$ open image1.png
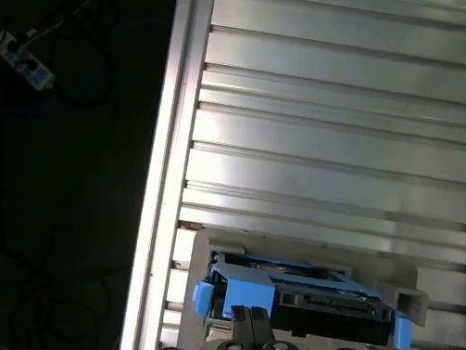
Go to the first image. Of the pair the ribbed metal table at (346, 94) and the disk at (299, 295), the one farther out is the ribbed metal table.
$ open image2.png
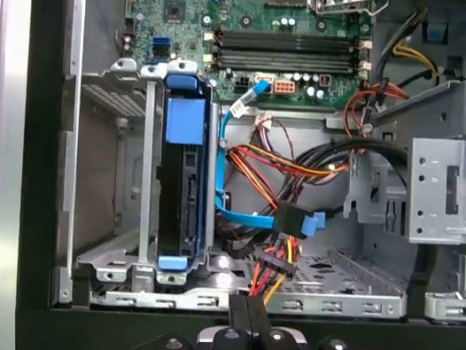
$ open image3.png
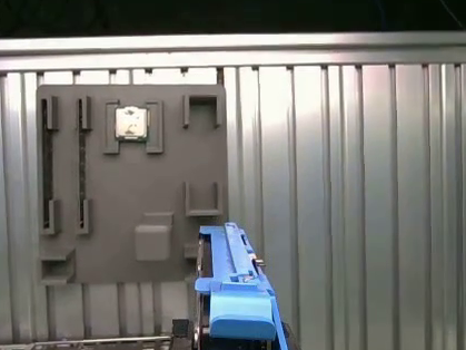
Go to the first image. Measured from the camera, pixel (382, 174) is 367 mm away.
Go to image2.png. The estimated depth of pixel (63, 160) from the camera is 192 mm.
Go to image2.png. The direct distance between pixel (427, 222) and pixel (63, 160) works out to 211 mm.
